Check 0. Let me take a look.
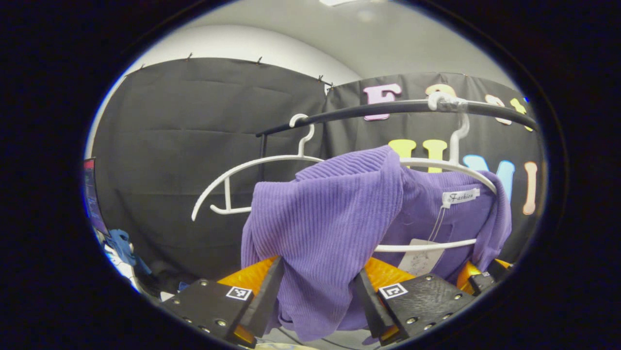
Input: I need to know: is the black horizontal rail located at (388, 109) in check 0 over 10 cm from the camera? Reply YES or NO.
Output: YES
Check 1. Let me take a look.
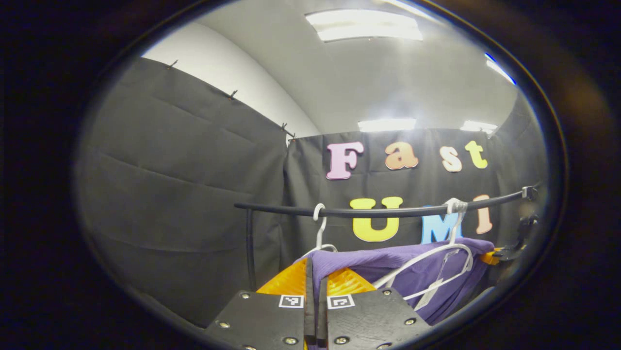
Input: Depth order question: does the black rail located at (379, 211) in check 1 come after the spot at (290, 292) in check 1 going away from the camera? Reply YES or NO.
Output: YES
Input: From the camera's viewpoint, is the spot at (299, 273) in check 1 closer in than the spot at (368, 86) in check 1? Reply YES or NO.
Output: YES
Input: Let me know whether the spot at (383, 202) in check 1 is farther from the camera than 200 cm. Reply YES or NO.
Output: NO
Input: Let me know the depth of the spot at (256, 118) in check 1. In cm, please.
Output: 108.9 cm
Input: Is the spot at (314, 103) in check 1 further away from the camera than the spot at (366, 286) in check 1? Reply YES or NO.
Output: YES
